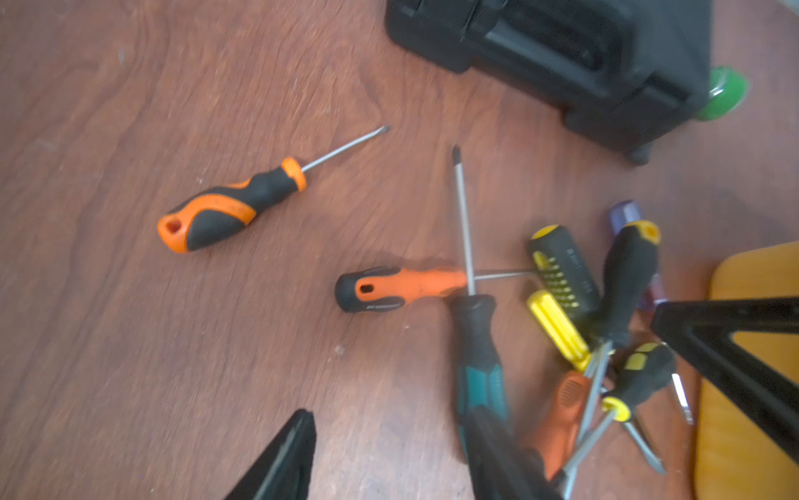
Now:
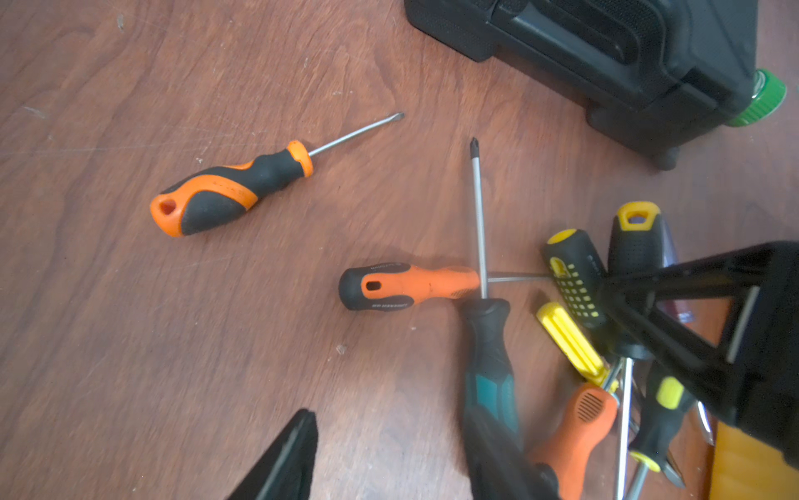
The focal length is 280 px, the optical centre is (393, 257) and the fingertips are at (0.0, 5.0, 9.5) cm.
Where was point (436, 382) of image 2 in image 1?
[430, 376]
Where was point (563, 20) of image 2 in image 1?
[533, 32]
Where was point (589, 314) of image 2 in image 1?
[569, 305]
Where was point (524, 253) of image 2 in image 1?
[509, 250]
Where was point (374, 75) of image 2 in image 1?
[360, 92]
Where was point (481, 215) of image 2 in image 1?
[466, 217]
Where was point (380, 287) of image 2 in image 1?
[373, 289]
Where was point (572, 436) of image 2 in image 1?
[556, 421]
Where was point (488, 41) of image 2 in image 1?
[465, 55]
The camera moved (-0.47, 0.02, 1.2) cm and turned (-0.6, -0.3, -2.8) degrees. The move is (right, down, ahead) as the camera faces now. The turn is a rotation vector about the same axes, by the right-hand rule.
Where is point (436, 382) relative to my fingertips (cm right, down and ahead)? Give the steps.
Same point in image 1: (430, 376)
Lens distortion: small
Corrected for the turn = (430, 376) rotated by (0.6, 0.3, 2.8) degrees = (426, 374)
Disparity in x = 426 − 436 = -10 px
Pixels from centre = 426 − 393 = 33 px
Depth = (focal length × move right − pixels from centre × move ahead) ÷ disparity = (280 × (-0.47) − 33 × 1.2) ÷ (-10) = (-131.6 − 39.6) ÷ (-10) = -171.2 ÷ (-10) = 17.1 cm
Right of the camera ≈ 2.7 cm
Down from the camera ≈ 7.2 cm
Offset = (right, down, depth) − fingertips = (2.7, 7.2, 17.1) − (0.0, 5.0, 9.5) = (2.7, 2.2, 7.6) cm
Between the fingers? no
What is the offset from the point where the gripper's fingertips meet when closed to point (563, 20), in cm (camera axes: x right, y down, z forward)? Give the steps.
Same point in image 1: (533, 32)
Lens distortion: small
Corrected for the turn = (533, 32) rotated by (0.6, 0.3, 2.8) degrees = (547, 34)
Disparity in x = 547 − 563 = -16 px
Pixels from centre = 547 − 393 = 154 px
Depth = (focal length × move right − pixels from centre × move ahead) ÷ disparity = (280 × (-0.47) − 154 × 1.2) ÷ (-16) = (-131.6 − 184.8) ÷ (-16) = -316.4 ÷ (-16) = 19.8 cm
Right of the camera ≈ 12.1 cm
Down from the camera ≈ -15.8 cm
Offset = (right, down, depth) − fingertips = (12.1, -15.8, 19.8) − (0.0, 5.0, 9.5) = (12.1, -20.8, 10.3) cm
Between the fingers? no
